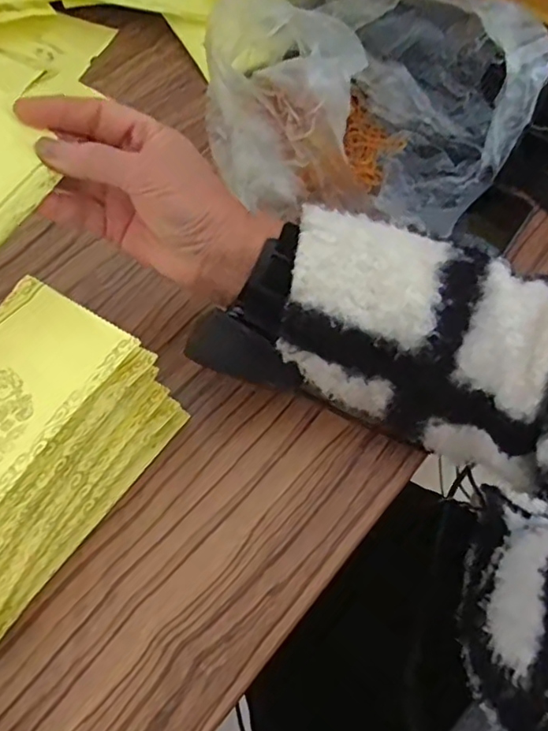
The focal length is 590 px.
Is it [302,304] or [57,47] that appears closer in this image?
[302,304]

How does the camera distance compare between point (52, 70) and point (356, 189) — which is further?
point (52, 70)

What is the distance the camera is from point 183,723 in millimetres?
309

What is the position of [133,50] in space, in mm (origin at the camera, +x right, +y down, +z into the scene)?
(-138, -311, 571)

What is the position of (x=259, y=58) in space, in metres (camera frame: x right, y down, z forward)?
(-0.012, -0.249, 0.468)

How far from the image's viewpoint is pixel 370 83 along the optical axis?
0.451 meters

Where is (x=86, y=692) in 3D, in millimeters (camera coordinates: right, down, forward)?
(-98, 171, 317)

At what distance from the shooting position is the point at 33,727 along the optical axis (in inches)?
12.14

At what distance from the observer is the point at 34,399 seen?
0.311 m

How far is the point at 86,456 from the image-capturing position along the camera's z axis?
332mm

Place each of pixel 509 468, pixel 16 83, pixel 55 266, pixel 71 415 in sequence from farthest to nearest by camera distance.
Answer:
1. pixel 16 83
2. pixel 55 266
3. pixel 509 468
4. pixel 71 415

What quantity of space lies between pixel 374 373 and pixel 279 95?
0.182m

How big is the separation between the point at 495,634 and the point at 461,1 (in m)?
0.360

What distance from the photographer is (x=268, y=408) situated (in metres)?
0.378

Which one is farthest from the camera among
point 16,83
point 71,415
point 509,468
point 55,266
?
point 16,83

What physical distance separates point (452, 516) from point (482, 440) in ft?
0.570

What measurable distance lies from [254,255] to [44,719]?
26.6 centimetres

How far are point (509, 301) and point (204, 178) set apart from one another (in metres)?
0.184

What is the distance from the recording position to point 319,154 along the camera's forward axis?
36.2 centimetres

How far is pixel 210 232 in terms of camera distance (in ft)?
1.074

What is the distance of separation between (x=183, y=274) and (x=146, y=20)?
1.215ft

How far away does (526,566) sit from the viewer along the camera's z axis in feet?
0.957

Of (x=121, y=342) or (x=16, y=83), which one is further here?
(x=16, y=83)
